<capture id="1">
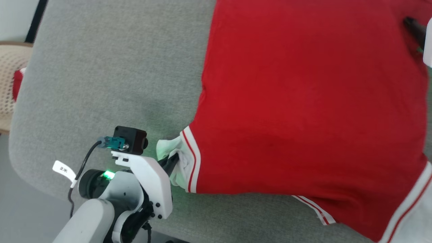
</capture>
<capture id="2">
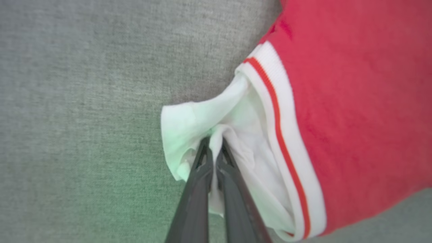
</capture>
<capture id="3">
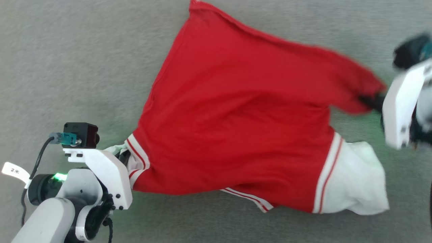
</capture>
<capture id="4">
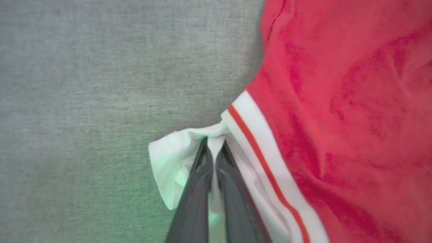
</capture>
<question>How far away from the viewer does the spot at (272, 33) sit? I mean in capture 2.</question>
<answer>The distance from the camera to the spot at (272, 33) is 8.9 centimetres.</answer>
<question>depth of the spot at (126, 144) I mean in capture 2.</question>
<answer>By my estimate, the spot at (126, 144) is 9.1 centimetres from the camera.</answer>
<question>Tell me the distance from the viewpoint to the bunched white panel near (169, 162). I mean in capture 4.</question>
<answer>The bunched white panel near (169, 162) appears at a camera distance of 8.8 centimetres.</answer>
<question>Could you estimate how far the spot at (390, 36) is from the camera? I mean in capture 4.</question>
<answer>The distance between the lens and the spot at (390, 36) is 10.1 centimetres.</answer>
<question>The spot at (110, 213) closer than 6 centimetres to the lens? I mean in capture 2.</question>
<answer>No.</answer>
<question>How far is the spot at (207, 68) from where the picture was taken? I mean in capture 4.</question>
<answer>The picture puts the spot at (207, 68) at a depth of 9.6 centimetres.</answer>
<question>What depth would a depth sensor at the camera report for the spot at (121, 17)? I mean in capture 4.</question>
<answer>The spot at (121, 17) is at a depth of 9.3 centimetres.</answer>
